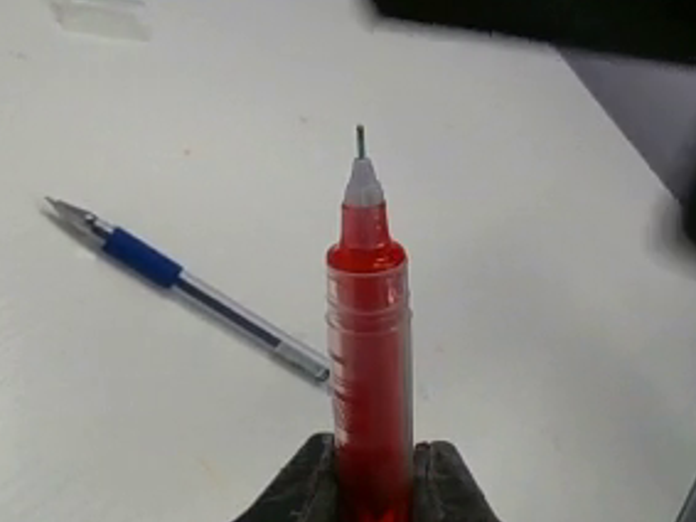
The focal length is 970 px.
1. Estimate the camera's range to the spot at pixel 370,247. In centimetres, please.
It's 10.7 centimetres away.
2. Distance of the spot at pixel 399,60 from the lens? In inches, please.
Close to 22.6 inches.
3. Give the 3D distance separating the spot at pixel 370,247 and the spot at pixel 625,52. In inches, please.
Roughly 2.1 inches.
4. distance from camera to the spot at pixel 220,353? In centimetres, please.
It's about 37.0 centimetres away.
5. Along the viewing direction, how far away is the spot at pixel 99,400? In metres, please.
I'd say 0.328 metres.
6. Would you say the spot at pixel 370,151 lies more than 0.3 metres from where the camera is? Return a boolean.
true
